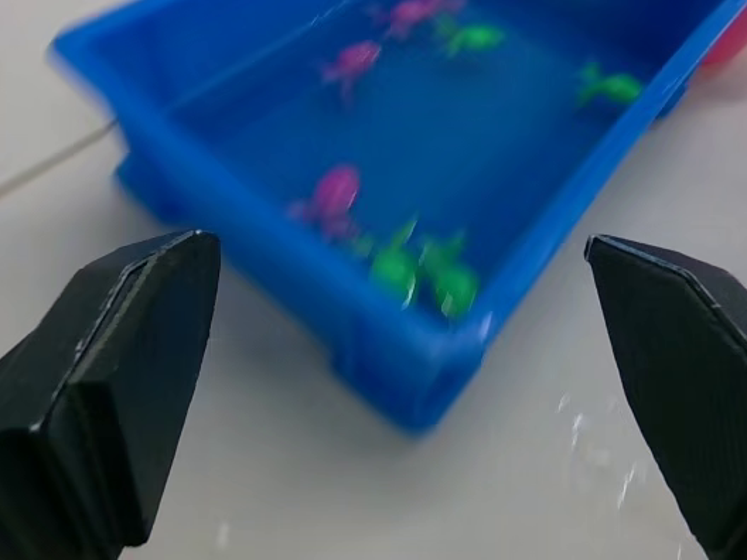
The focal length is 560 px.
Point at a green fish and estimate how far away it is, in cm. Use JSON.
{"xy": [473, 37], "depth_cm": 32.8}
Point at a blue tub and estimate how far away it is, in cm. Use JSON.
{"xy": [235, 79], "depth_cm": 28.0}
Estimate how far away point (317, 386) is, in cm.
20.7
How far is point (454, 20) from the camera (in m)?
0.342
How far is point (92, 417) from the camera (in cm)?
5.8
